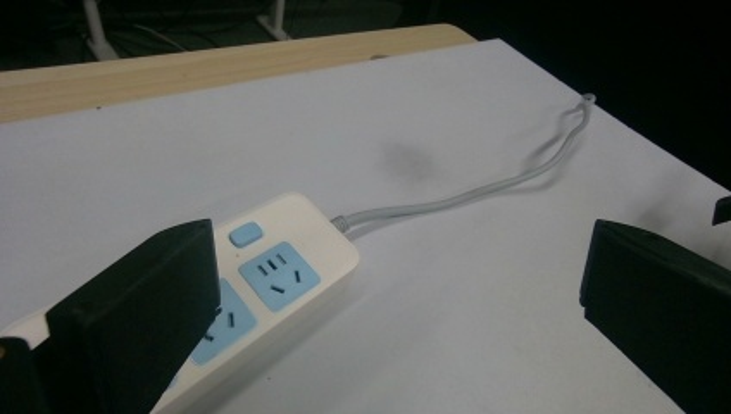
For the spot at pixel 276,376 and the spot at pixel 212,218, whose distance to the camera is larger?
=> That's the spot at pixel 212,218.
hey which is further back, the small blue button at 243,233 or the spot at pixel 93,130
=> The spot at pixel 93,130.
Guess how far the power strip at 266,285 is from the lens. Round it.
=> Maybe 20 centimetres.
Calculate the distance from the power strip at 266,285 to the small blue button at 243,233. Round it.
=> Roughly 4 centimetres.
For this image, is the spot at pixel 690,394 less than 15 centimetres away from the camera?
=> Yes
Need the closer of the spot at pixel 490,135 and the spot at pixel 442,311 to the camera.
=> Pretty sure it's the spot at pixel 442,311.
